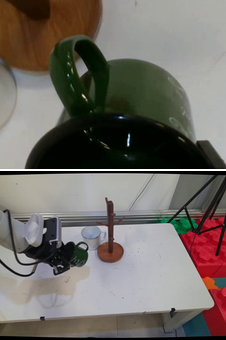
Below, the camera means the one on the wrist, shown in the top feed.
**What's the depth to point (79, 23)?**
About 425 millimeters

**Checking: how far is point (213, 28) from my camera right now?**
About 384 millimeters

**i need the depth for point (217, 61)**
About 375 millimeters

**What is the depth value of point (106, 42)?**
About 419 millimeters

